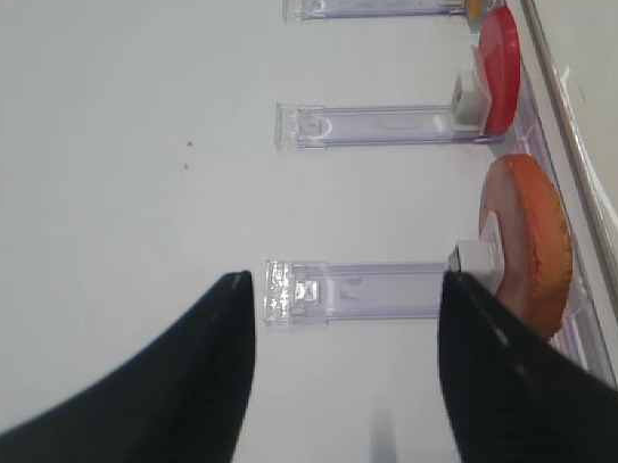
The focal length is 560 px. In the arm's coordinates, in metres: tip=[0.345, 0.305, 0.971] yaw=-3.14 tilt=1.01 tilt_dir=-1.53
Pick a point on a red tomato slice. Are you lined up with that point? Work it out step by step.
Red tomato slice: pixel (499, 85)
Where the gripper would land if lowered straight down: (367, 455)
Offset right in the picture ≈ 0.090 m
Offset up in the picture ≈ 0.198 m
Picture right, in the arm's axes = (cos(yaw), sin(yaw)) = (cos(-3.14), sin(-3.14)) = (-1.000, -0.002)
Picture up, in the arm's axes = (-sin(yaw), cos(yaw)) = (0.002, -1.000)
Move = offset right * picture right + offset up * picture up = 0.090 * (-1.000, -0.002) + 0.198 * (0.002, -1.000) = (-0.090, -0.198) m
Target = tip + move = (0.345, 0.305) + (-0.090, -0.198) = (0.255, 0.107) m
Length of the move = sqrt((-0.090)^2 + (-0.198)^2) = 0.217 m
Lined up (within 0.02 m)? 0.217 >= 0.02, so no
